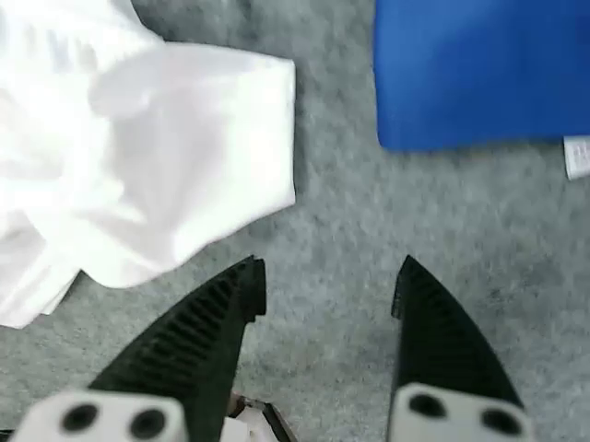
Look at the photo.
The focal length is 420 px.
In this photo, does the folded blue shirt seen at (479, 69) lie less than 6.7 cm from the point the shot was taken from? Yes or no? No
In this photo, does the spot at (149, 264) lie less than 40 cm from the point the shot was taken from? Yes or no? Yes
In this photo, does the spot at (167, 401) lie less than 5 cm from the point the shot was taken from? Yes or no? No
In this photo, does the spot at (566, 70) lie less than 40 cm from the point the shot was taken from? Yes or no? Yes
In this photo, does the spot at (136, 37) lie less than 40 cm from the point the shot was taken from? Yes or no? Yes
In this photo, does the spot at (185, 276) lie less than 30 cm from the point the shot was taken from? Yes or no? Yes
